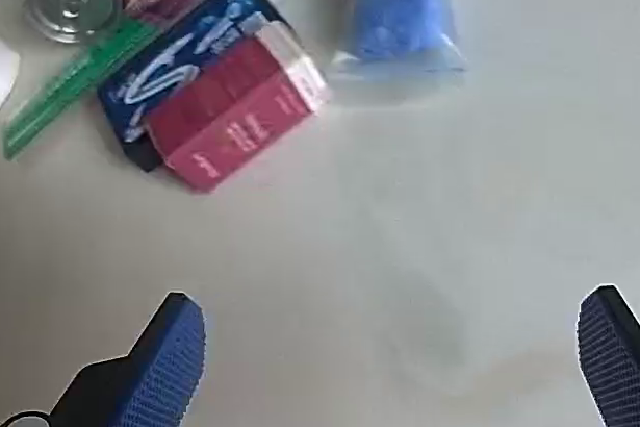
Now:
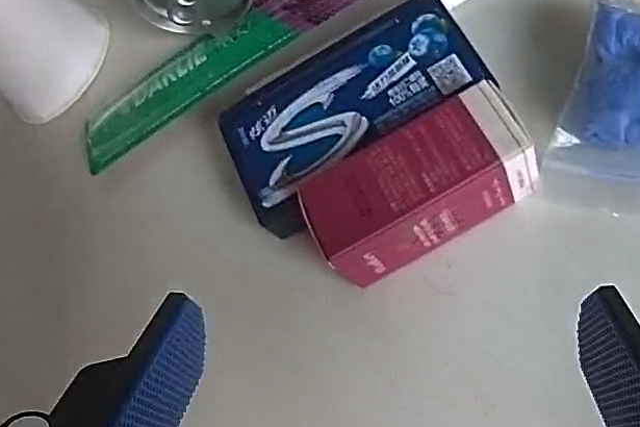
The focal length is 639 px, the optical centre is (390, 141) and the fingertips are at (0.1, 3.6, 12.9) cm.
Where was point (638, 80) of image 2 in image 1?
[390, 2]
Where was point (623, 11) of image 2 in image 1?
out of view
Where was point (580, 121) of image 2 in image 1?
[354, 42]
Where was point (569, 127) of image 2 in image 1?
[347, 48]
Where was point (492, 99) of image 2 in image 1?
[278, 31]
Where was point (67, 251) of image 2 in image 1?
out of view
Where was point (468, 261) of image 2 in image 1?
[280, 159]
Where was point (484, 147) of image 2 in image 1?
[271, 63]
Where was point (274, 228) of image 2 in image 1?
[141, 164]
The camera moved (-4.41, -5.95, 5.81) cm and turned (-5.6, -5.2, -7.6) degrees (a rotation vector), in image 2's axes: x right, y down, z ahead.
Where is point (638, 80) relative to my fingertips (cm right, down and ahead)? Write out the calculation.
Match in image 1: (390, 2)
Lens distortion: too large to triangulate
Estimated depth ≈ 18.5 cm
Right of the camera ≈ 7.6 cm
Down from the camera ≈ -1.9 cm
Offset = (right, down, depth) − fingertips = (7.6, -1.9, 18.5) − (0.1, 3.6, 12.9) = (7.5, -5.5, 5.6) cm
Would closing now pinch that exact spot? no
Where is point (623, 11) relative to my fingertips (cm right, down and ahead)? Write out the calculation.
Match in image 1: out of view, so can't triangulate
Estimated depth ≈ 19.4 cm
Right of the camera ≈ 7.5 cm
Down from the camera ≈ -4.2 cm
Offset = (right, down, depth) − fingertips = (7.5, -4.2, 19.4) − (0.1, 3.6, 12.9) = (7.4, -7.8, 6.5) cm
Would closing now pinch that exact spot? no
